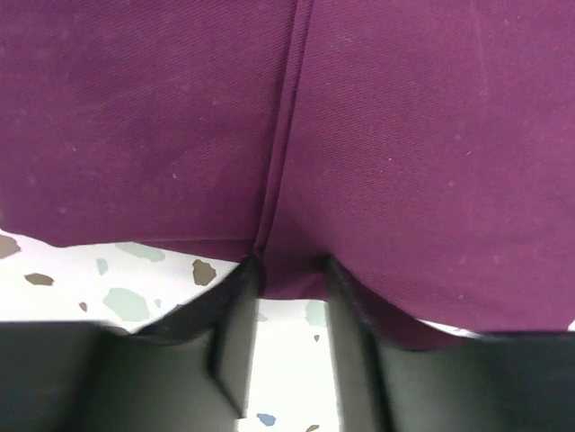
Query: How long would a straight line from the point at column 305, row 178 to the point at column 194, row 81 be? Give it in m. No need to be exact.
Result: approximately 0.05 m
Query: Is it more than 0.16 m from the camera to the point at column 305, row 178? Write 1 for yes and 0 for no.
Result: 0
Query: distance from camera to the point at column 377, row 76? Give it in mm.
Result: approximately 115 mm
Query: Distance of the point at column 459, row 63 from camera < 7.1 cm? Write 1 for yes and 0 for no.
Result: 0
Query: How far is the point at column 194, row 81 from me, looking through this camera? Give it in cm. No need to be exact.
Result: approximately 10 cm
